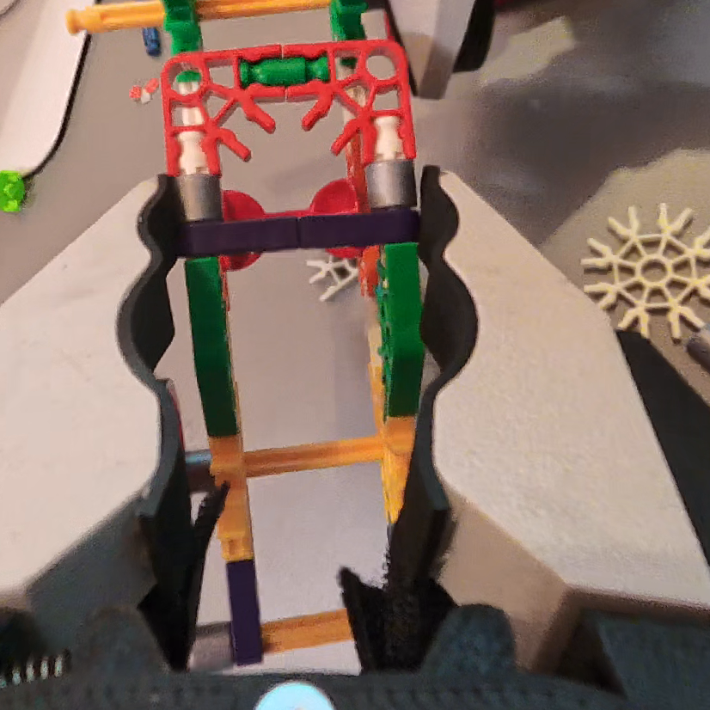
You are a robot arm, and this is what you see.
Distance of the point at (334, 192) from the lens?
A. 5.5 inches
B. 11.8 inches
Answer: A
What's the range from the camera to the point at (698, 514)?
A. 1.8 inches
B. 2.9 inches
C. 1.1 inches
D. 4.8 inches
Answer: B
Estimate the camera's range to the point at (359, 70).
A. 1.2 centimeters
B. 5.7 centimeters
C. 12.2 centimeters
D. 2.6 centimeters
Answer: C
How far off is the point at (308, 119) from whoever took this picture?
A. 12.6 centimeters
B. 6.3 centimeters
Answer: A
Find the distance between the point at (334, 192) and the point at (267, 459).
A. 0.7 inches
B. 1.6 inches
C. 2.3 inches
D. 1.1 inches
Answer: C
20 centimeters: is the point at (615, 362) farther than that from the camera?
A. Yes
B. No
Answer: B
